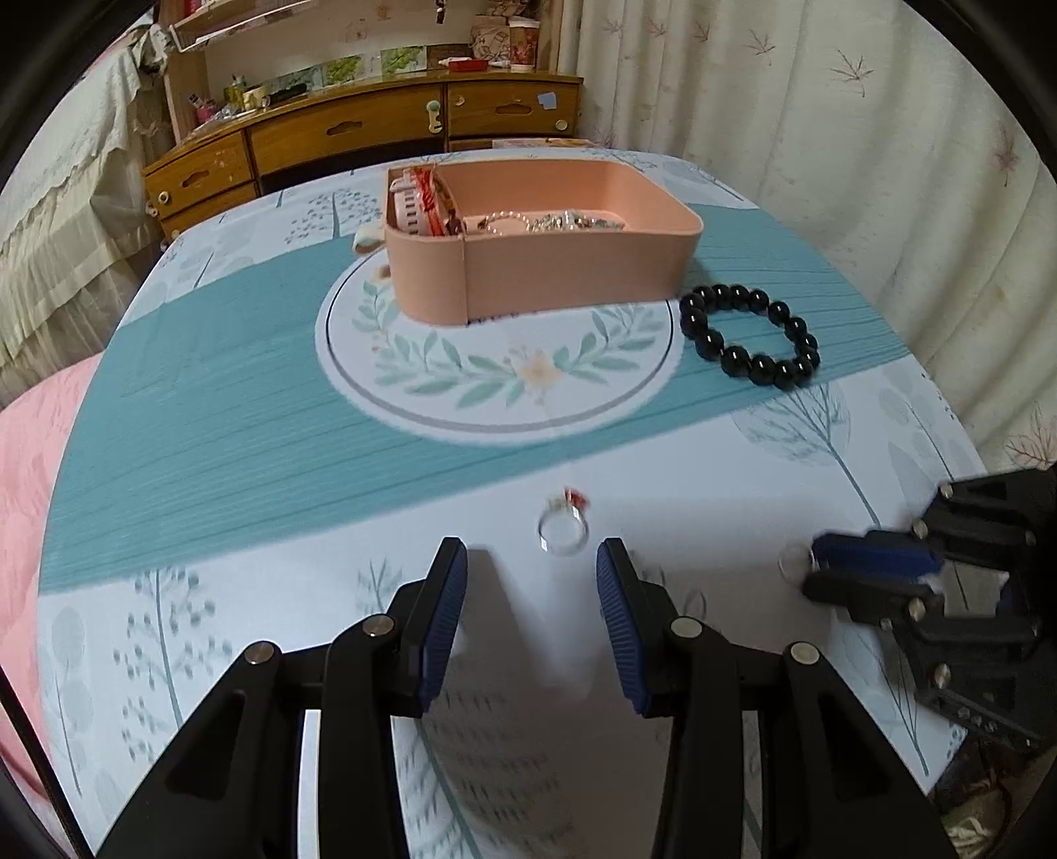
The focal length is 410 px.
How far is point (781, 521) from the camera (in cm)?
14.3
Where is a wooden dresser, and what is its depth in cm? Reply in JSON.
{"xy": [356, 133], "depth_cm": 69.8}
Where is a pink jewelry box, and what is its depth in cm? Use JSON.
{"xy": [547, 244], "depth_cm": 17.0}
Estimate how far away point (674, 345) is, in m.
0.196
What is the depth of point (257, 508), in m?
0.135
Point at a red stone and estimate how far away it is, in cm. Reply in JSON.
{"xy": [563, 526], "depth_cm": 14.0}
